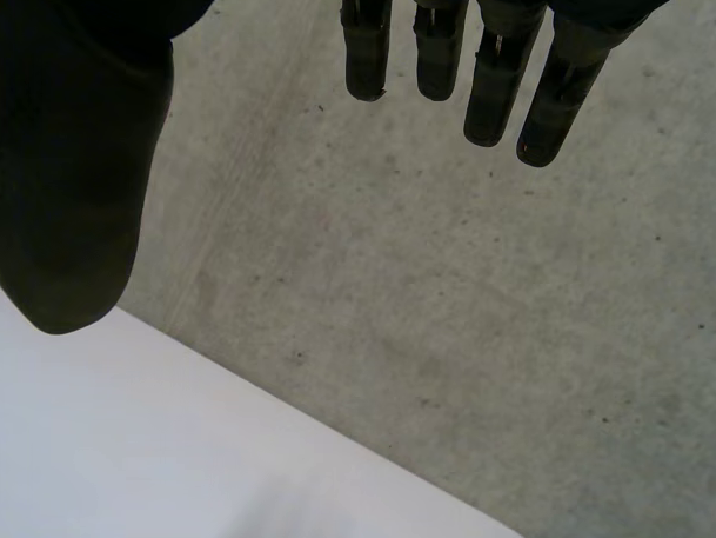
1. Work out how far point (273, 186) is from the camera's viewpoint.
About 0.705 m
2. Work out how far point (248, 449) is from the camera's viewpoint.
About 0.586 m
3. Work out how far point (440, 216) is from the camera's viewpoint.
About 0.675 m
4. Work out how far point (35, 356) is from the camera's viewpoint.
About 0.542 m
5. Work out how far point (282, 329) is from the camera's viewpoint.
About 0.723 m
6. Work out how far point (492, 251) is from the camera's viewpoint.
About 0.669 m
